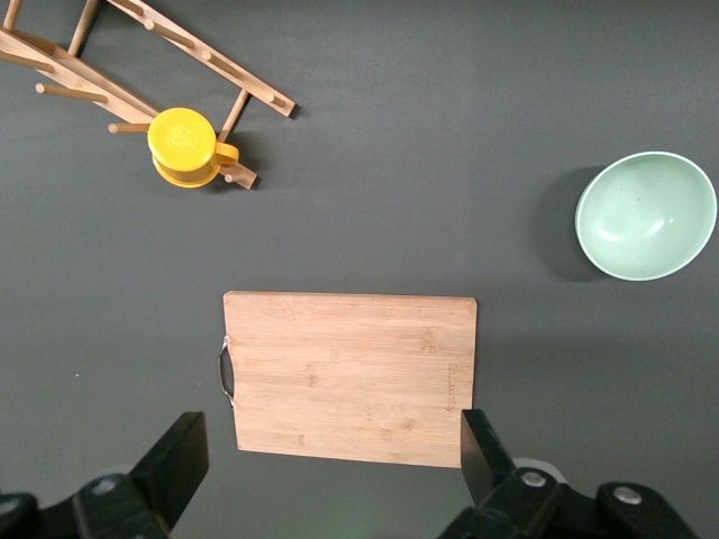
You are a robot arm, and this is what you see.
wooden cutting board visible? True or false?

True

